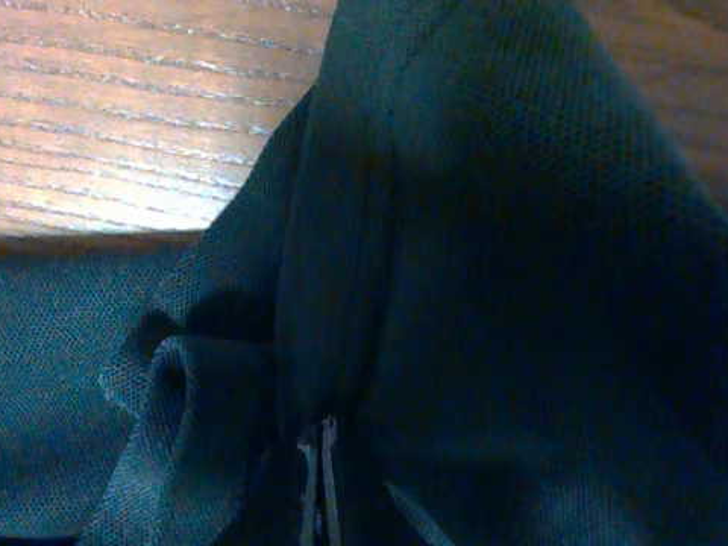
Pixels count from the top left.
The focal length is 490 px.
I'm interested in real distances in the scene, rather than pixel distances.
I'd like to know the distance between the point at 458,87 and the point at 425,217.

Straight line: 2.3 centimetres.

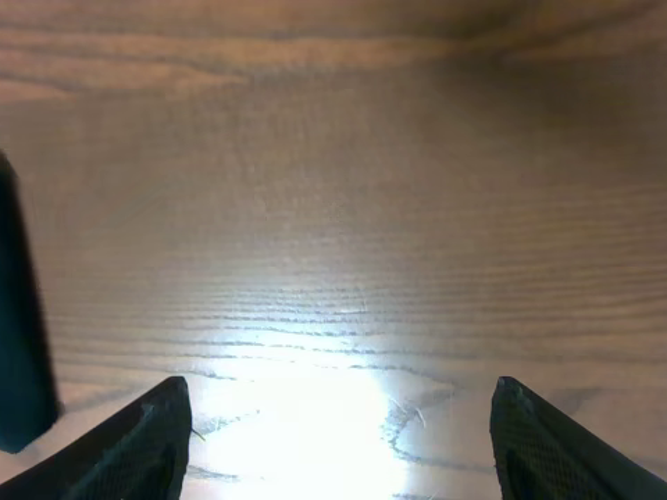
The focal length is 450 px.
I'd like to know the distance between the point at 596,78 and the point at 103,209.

Straight line: 28.4 centimetres.

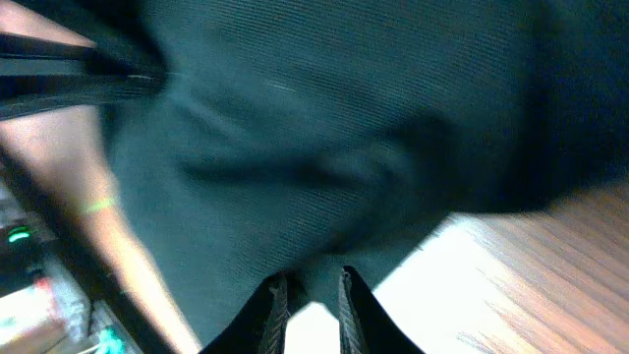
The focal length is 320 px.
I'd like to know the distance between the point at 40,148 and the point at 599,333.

Straight line: 42.6 centimetres.

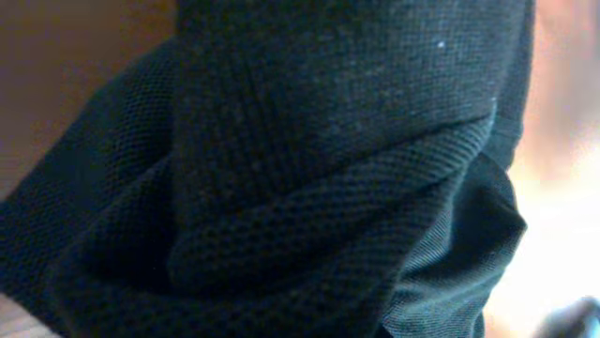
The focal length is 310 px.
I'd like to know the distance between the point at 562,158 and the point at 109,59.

Straight line: 33.8 centimetres.

